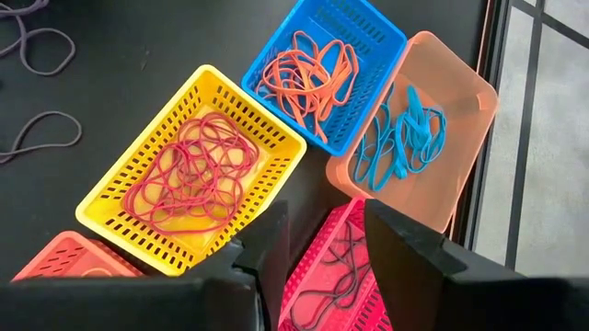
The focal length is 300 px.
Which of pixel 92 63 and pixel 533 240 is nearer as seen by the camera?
pixel 92 63

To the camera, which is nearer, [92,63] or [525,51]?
[92,63]

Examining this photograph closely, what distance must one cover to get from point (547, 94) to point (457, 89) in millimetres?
1800

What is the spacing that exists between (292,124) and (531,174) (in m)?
1.80

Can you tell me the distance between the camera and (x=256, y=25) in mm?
321

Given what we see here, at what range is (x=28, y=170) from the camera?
249 mm

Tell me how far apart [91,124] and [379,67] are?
0.941ft

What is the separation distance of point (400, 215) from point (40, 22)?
336 millimetres

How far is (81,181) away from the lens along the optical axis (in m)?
0.26

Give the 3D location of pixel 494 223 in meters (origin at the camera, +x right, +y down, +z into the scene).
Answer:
(0.987, 0.287, 1.454)

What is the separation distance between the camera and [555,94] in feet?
5.47

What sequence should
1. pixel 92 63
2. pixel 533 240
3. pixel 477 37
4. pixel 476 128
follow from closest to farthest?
pixel 92 63, pixel 476 128, pixel 477 37, pixel 533 240

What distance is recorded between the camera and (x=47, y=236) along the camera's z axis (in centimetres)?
24.9

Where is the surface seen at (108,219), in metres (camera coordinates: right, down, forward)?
(-0.143, 0.042, 0.229)

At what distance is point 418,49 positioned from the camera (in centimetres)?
32.7

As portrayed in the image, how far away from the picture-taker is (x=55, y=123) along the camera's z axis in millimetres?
257

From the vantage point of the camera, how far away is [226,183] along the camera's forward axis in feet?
0.96

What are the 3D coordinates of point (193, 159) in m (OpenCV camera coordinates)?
(-0.094, -0.006, 0.284)

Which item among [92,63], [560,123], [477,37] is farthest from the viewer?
[560,123]

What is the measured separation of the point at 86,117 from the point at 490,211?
65.77 inches

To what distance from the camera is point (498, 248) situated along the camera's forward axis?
4.758 feet

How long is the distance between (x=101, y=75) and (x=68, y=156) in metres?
0.08

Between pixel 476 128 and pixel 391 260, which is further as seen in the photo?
pixel 476 128
